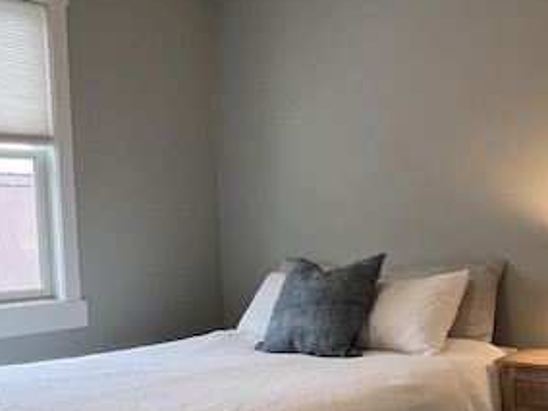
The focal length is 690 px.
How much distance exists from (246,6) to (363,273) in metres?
1.91

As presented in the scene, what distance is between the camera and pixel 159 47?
404 centimetres

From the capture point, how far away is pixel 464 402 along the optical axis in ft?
7.95

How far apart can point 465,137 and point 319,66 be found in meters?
0.95

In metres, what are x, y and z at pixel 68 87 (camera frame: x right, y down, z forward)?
(-1.05, -0.60, 3.61)

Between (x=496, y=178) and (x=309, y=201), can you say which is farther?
(x=309, y=201)

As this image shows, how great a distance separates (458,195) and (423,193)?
182mm

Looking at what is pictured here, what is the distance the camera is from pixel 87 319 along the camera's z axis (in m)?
3.60

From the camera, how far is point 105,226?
12.2 ft

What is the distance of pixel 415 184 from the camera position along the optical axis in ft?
11.1

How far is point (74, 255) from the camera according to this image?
11.7ft

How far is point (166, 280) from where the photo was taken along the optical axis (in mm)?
3970

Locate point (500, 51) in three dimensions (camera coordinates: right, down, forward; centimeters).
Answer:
(99, -67, 312)

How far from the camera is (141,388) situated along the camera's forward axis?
7.45 feet

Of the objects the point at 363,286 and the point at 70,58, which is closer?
the point at 363,286

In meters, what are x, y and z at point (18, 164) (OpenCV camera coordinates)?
(-1.29, -0.20, 3.52)

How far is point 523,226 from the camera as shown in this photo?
9.91 ft

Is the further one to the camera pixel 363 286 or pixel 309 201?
pixel 309 201

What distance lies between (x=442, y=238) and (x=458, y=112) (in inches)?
23.0

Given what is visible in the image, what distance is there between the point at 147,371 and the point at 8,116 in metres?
1.58

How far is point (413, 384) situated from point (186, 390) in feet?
2.51
